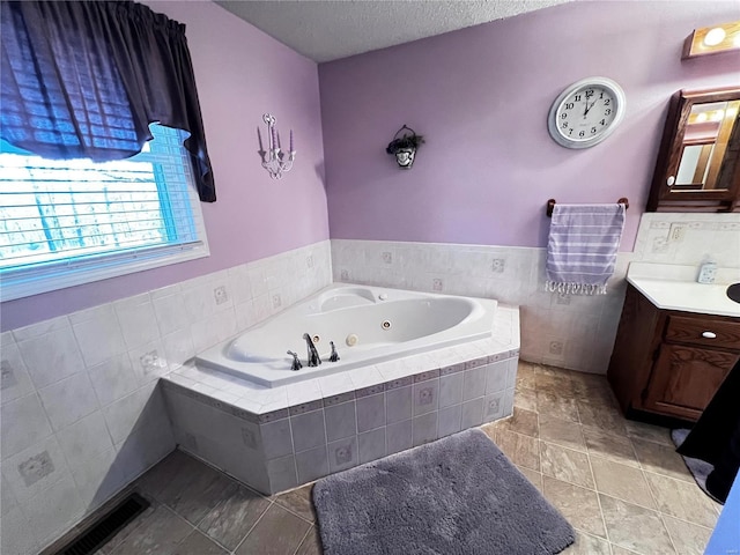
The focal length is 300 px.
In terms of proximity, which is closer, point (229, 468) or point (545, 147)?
point (229, 468)

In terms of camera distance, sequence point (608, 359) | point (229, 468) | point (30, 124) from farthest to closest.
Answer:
point (608, 359) > point (229, 468) > point (30, 124)

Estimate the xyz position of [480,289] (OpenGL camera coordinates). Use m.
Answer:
(0.88, -0.10, -2.35)

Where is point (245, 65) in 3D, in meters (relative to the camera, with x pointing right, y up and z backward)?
(-0.75, 1.28, -1.78)

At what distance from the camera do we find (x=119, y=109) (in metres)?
1.20

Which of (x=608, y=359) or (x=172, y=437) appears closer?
(x=172, y=437)

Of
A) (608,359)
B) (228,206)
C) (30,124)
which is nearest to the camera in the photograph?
(30,124)

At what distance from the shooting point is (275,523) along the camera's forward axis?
1271 millimetres

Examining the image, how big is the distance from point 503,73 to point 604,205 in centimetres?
106

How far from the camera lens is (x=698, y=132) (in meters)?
1.58

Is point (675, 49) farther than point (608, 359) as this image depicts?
No

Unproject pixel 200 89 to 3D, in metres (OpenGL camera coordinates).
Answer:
(-0.89, 0.99, -1.55)

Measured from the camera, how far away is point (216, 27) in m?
1.59

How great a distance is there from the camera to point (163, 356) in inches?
59.6

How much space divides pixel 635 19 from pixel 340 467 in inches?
112

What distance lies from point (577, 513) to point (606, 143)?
1.98 meters

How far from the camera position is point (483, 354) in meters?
1.61

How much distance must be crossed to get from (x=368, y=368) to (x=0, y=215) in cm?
151

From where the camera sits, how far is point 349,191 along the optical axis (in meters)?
2.56

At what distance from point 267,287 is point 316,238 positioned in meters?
0.68

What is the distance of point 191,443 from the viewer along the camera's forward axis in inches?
62.5

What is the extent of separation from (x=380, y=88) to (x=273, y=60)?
30.4 inches

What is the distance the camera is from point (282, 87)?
6.73ft
